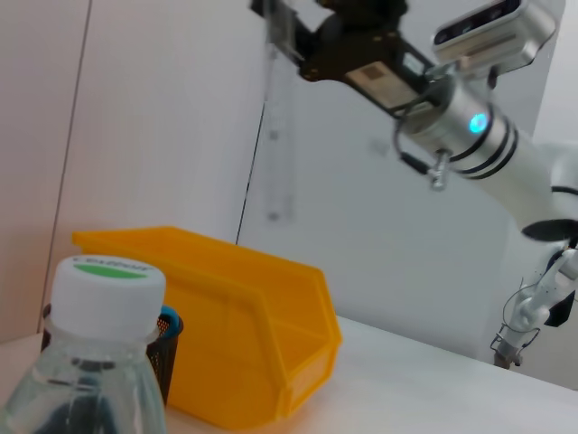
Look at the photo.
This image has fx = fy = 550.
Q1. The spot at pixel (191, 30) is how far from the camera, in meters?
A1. roughly 0.667 meters

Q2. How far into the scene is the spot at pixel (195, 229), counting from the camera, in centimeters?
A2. roughly 78.3 centimeters

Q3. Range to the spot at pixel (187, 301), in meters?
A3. roughly 0.430 meters

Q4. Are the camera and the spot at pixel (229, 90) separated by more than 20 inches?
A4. yes

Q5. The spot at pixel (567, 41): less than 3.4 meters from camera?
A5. yes

